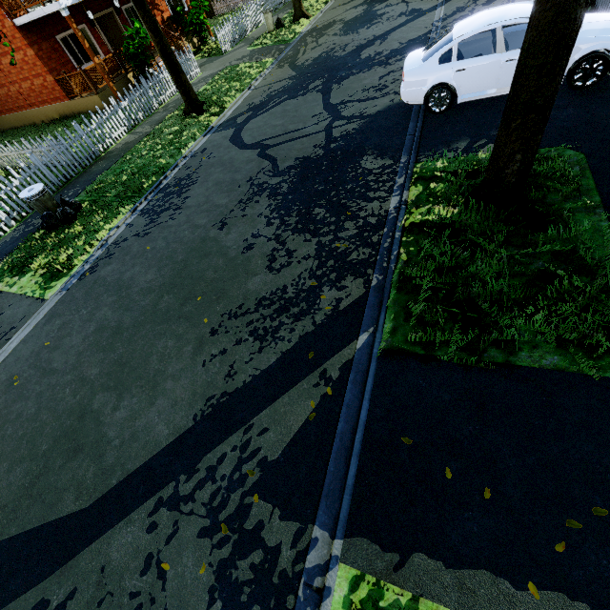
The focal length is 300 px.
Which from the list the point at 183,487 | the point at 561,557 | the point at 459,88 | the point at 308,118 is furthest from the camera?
the point at 308,118

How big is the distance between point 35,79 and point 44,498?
19686mm

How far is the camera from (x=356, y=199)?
6.20 m

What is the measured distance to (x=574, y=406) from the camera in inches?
121

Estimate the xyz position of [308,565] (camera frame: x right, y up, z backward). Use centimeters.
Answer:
(3, -249, -291)

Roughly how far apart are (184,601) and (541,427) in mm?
3894

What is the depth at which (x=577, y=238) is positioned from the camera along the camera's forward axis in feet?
14.0

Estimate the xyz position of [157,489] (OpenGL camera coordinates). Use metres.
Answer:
(-1.76, -2.21, -3.65)

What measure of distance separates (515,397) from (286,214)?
199 inches

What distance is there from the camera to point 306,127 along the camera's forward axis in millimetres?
8891

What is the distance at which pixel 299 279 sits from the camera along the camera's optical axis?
5211 millimetres

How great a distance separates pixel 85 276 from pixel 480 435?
8.02 metres

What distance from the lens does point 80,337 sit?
566 cm

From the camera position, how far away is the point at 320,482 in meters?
3.31

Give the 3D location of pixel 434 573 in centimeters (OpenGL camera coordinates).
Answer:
(111, -231, -263)

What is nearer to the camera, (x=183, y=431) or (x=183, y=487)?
(x=183, y=487)

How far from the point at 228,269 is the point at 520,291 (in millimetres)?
4671

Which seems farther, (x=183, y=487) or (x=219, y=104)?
(x=219, y=104)

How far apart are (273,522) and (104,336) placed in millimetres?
4380

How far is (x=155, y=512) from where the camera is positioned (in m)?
3.50

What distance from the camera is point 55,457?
424 centimetres

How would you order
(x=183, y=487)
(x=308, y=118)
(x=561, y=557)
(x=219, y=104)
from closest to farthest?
(x=561, y=557)
(x=183, y=487)
(x=308, y=118)
(x=219, y=104)

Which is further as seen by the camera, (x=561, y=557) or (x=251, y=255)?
(x=251, y=255)
